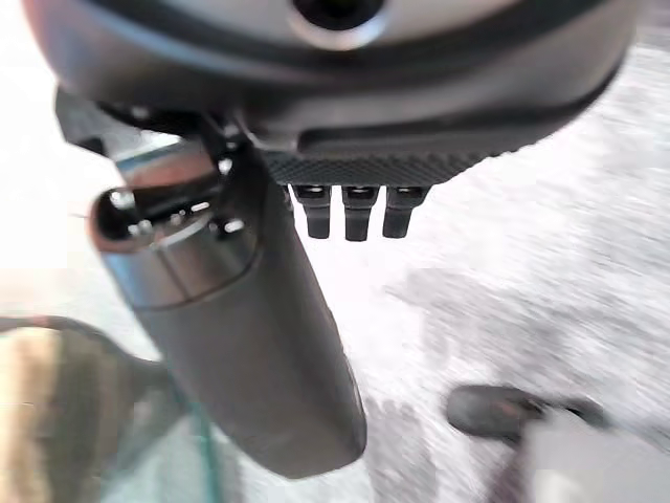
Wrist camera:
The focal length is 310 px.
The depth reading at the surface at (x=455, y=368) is 50.4 cm.
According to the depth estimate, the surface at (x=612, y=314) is 44.8 cm from the camera.
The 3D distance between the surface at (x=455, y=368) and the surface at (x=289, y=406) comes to 47.6 cm.
